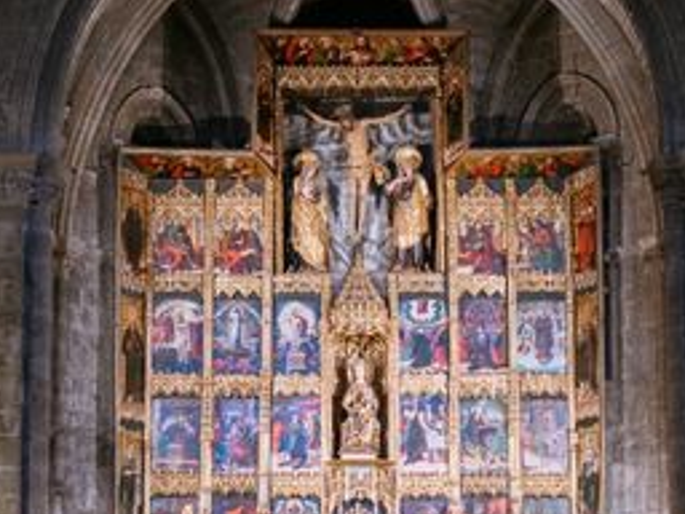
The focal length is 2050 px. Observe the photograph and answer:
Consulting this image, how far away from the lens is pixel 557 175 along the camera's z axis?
2908cm

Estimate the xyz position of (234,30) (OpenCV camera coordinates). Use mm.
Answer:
(-1616, -3362, 30805)

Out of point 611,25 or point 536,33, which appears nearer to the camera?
point 611,25

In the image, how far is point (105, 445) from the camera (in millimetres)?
27646

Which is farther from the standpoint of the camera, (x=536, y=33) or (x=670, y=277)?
(x=536, y=33)

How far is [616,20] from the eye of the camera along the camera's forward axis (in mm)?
25539

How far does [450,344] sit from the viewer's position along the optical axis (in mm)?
28605

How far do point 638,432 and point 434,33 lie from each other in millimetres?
6377

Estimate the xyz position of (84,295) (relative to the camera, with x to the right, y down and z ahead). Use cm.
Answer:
(-344, 52, 2728)

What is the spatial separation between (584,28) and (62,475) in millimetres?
8829

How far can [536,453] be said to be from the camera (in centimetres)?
2823

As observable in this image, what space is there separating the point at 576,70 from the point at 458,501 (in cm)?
629

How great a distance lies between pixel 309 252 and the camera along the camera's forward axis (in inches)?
1149

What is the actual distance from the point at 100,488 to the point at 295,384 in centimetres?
316

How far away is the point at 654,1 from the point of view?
76.1 feet

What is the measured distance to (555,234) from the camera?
28948 mm

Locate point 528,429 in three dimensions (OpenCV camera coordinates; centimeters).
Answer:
(258, 239, 2834)

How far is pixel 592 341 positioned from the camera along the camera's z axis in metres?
28.2

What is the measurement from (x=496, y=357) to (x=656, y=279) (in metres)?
2.83

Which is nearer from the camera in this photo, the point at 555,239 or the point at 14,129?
the point at 14,129

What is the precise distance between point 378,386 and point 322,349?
0.96 meters
